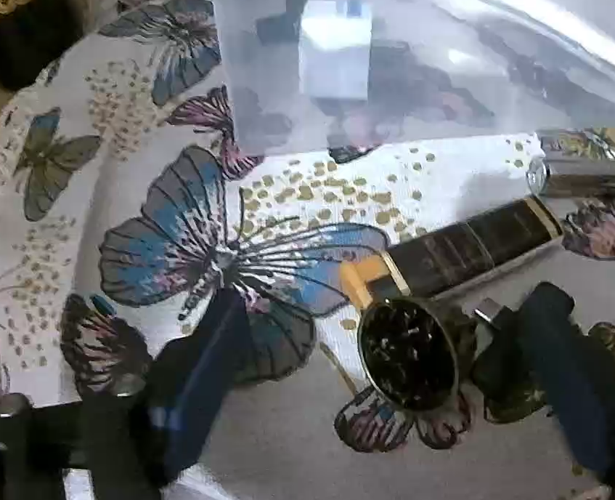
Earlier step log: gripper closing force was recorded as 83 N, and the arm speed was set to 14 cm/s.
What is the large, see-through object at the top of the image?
A clear plastic bin
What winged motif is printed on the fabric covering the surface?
Butterflies
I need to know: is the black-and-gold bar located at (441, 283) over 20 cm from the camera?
No.
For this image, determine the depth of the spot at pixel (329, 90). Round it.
That's 14 cm.
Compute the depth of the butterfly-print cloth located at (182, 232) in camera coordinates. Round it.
Around 15 cm.
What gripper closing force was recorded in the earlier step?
The recorded gripper closing force was 83 N.
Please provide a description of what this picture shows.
A gripper is positioned over a butterfly-print cloth on which lie a long black-and-gold object, a round dark object with a shiny rim and a clear plastic container.
